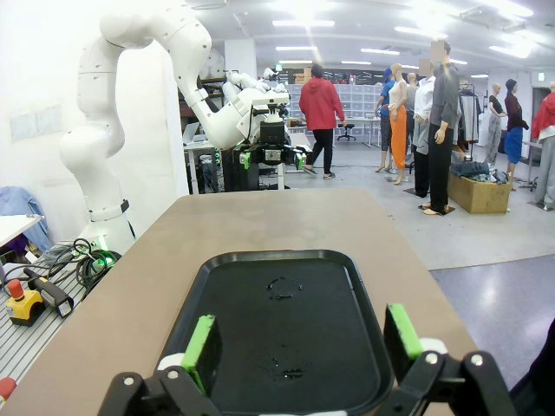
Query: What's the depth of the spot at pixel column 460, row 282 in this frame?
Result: Around 188.6 centimeters.
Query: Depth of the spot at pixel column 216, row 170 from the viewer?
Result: Around 350.3 centimeters.
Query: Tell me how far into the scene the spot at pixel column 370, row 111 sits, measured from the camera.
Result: Around 555.2 centimeters.
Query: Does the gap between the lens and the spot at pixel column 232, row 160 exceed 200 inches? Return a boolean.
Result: False
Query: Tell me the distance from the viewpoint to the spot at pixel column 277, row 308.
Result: Around 41.8 centimeters.
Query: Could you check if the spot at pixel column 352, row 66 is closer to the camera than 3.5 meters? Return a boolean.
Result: False
